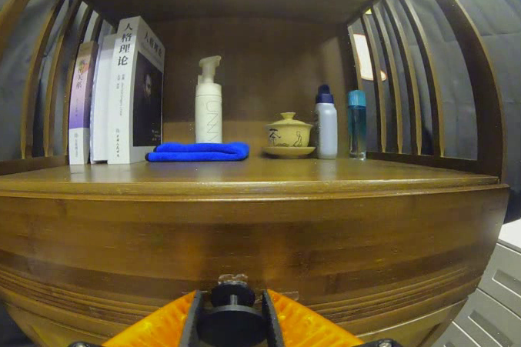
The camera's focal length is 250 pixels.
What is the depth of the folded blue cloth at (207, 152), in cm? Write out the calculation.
Real size ≈ 13.8 cm
Edges: (151, 152), (248, 152)
Size in the image = 248 − 151 = 97 px
Distance = focal length × real size / size in the image = 250 × 13.8 / 97 = 35.6 cm
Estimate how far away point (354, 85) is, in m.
0.448
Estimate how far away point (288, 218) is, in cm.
14.1
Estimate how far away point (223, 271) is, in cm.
14.7
